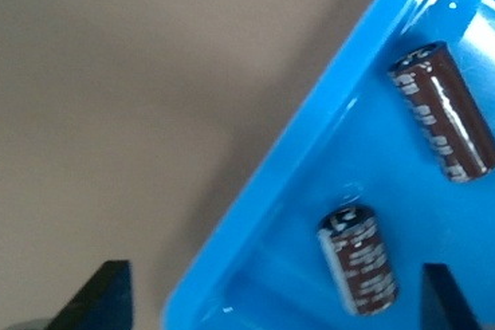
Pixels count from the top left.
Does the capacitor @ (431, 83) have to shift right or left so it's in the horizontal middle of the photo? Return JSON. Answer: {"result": "left"}
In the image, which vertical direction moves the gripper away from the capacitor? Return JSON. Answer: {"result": "down"}
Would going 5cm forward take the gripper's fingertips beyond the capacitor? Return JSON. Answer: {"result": false}
